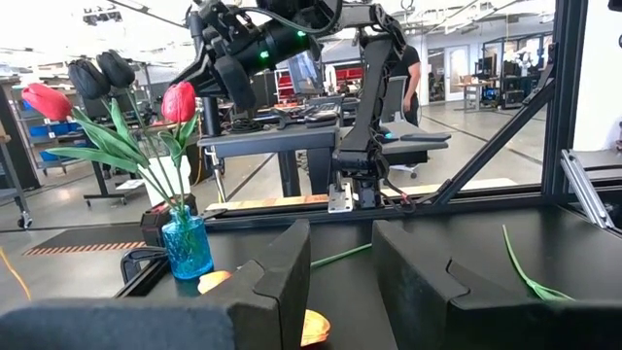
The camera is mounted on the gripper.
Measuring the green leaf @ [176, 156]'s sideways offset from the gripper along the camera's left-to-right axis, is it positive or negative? negative
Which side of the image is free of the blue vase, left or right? right
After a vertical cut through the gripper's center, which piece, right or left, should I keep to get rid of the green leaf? right
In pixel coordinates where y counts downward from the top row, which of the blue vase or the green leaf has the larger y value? the blue vase
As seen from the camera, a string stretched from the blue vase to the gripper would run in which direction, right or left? right
